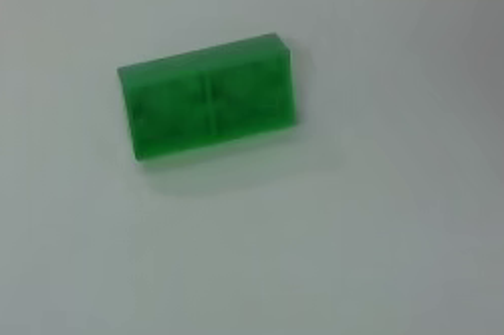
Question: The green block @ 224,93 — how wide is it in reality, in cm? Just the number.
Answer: 1.7

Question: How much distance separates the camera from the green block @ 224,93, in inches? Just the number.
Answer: 8.9

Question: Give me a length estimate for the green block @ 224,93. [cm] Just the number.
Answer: 3.1

